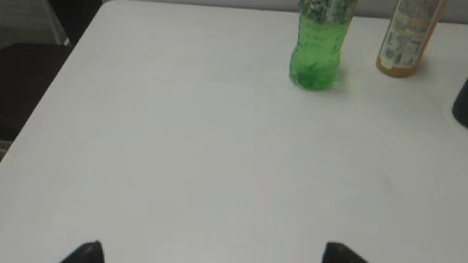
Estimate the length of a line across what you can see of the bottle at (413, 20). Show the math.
True size ≈ 5.1 cm
Opposite edges: (394, 12), (433, 30)
Size in pixels = sqrt((433 - 394)^2 + (30 - 12)^2) = 43 px
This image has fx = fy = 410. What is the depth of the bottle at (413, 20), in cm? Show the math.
Distance = focal length * true size / size in pixels = 410 * 5.1 / 43 = 48.6 cm
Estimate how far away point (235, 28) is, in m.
0.639
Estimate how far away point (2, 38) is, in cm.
188.0
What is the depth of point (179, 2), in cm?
69.1
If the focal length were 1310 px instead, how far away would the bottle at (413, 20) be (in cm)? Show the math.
Distance = focal length * true size / size in pixels = 1310 * 5.1 / 43 = 155.4 cm
